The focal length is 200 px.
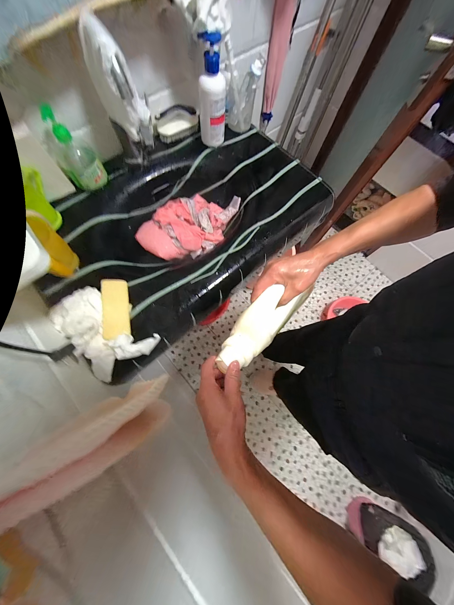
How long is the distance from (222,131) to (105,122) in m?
0.316

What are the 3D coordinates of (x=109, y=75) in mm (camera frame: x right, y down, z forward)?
(-206, -398, 346)

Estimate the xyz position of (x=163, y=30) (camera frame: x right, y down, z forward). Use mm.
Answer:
(-135, -582, 422)

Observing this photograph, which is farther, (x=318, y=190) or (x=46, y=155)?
(x=318, y=190)

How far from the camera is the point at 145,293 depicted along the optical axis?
48.9 cm

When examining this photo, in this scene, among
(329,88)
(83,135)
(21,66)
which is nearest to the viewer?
(21,66)

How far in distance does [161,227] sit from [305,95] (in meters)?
1.053

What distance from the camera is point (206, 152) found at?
0.624 m

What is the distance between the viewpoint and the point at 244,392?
112.9cm

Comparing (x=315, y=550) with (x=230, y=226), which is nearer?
(x=315, y=550)

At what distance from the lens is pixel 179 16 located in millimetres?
399

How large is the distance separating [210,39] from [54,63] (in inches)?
12.86

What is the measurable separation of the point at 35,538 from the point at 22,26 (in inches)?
26.20

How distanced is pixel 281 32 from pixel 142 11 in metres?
0.580

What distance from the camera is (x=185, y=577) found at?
25.4 centimetres

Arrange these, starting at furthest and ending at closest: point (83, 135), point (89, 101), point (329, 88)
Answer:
point (329, 88)
point (83, 135)
point (89, 101)

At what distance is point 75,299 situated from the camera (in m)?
0.420

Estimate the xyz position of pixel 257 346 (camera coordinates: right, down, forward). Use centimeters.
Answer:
(5.8, 8.3, 36.8)

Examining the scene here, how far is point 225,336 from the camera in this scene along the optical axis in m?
1.237

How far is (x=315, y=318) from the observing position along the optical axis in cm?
128.9

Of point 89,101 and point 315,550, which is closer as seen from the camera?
point 315,550

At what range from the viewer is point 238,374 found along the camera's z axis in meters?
0.322

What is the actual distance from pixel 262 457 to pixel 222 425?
1016 millimetres
